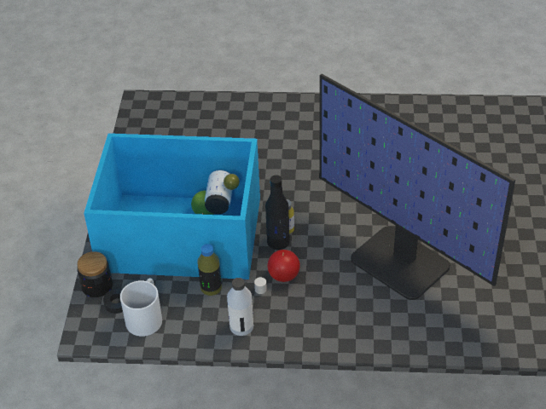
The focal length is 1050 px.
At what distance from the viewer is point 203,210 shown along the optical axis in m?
2.81

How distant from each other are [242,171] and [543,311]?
863 millimetres

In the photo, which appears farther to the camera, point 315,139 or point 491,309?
point 315,139

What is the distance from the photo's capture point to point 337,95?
8.277ft

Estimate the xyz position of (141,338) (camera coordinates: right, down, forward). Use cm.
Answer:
(-32.4, 33.1, 257.4)

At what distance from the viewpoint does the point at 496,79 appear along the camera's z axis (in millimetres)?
4289

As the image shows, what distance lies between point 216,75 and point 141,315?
201.0cm

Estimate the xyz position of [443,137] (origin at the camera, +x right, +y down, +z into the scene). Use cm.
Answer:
(49.9, -19.6, 306.9)

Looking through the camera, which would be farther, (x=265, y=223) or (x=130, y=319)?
(x=265, y=223)

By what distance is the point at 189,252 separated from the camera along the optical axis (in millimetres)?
2647

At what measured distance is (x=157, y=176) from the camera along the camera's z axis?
2870 millimetres

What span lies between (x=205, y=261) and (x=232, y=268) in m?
0.11

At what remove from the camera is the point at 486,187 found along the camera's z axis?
7.606ft

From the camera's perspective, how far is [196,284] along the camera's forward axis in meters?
2.69

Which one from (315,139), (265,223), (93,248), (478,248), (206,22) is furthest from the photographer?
(206,22)

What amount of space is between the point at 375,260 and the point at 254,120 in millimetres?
667

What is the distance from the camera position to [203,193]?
2820 millimetres
